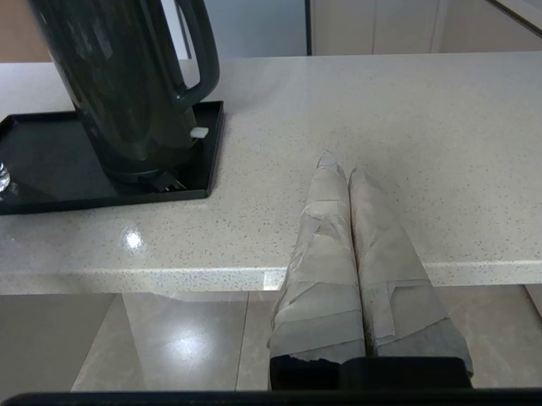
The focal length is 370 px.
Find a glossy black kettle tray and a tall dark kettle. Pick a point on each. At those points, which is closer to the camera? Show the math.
Glossy black kettle tray: pixel (61, 182), depth ≈ 45.5 cm
Tall dark kettle: pixel (106, 35), depth ≈ 35.9 cm
Comparison: 35.9 < 45.5
Closer to the camera: tall dark kettle
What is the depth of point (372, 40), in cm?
178.7
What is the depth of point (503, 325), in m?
1.24
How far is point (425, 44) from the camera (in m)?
1.81
